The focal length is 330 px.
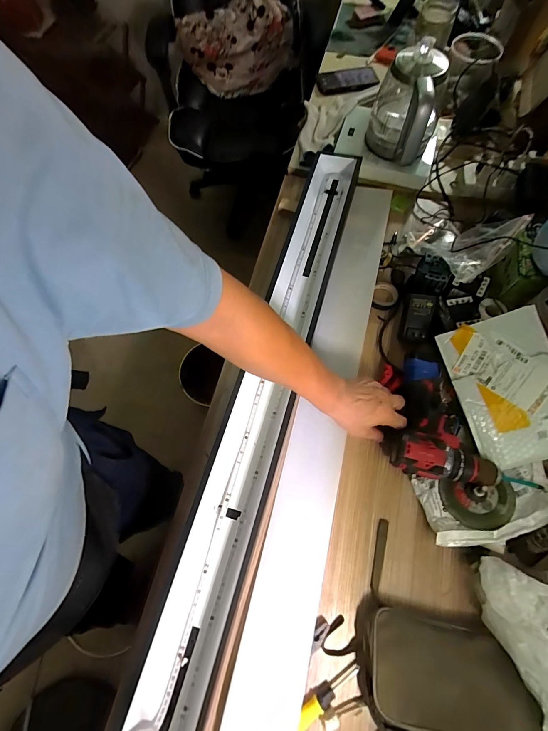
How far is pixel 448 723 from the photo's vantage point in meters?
0.39

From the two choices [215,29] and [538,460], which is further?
[215,29]

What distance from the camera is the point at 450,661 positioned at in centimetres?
40.8

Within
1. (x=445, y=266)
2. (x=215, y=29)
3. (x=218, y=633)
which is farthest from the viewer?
(x=215, y=29)

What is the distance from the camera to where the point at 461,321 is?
0.56 meters

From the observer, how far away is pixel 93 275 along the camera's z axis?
213 mm

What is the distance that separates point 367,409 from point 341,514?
0.600ft

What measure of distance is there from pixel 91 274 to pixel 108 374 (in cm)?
119.8

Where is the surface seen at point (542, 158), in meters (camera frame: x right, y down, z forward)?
(0.560, -0.431, 0.692)

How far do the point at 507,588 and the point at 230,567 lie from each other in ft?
1.19

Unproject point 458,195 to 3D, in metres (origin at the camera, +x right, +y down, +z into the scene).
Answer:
(0.413, -0.381, 0.743)

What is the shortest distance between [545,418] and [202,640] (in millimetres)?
579

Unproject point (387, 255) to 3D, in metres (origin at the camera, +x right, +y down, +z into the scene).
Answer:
(0.229, -0.221, 0.667)

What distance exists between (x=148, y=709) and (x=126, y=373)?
1.04m

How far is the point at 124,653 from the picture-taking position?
105.5 centimetres

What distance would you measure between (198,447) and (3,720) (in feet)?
3.32

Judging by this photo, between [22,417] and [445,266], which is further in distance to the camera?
[445,266]

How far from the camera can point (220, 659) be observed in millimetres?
462

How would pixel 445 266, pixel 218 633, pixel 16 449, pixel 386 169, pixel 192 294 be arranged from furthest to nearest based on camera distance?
pixel 386 169, pixel 445 266, pixel 218 633, pixel 192 294, pixel 16 449

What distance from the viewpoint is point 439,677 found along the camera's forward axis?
15.83 inches

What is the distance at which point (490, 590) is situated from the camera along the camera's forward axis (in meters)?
0.43

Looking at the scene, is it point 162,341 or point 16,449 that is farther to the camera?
point 162,341

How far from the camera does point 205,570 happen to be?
1.582ft
